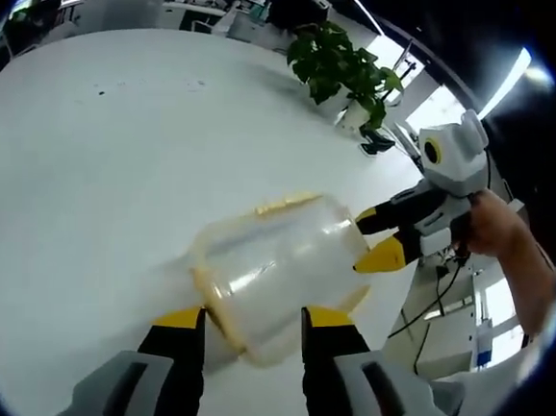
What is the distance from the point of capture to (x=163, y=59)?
33.9 cm

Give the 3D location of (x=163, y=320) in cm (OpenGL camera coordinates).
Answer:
(-5.4, -5.4, -7.5)

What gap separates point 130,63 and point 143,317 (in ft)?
1.636

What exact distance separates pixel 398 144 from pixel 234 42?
3.172 feet

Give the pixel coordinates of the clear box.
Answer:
(283,269)

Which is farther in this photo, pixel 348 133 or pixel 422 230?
pixel 348 133

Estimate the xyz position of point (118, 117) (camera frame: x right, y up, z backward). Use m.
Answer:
(-0.228, 0.136, -0.207)

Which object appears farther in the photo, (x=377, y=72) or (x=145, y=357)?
(x=377, y=72)

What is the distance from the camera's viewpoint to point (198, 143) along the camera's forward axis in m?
0.256

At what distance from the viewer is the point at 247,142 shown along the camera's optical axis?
12.03 inches

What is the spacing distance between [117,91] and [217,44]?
1.625 feet

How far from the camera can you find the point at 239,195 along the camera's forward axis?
24.7 centimetres

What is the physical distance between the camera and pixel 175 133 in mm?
245

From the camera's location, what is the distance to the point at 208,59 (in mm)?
425

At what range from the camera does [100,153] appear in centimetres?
17.2

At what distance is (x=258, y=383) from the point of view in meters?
0.144

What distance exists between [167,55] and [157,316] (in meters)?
0.569

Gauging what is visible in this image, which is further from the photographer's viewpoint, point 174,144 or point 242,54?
point 242,54

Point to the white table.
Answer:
(86, 173)
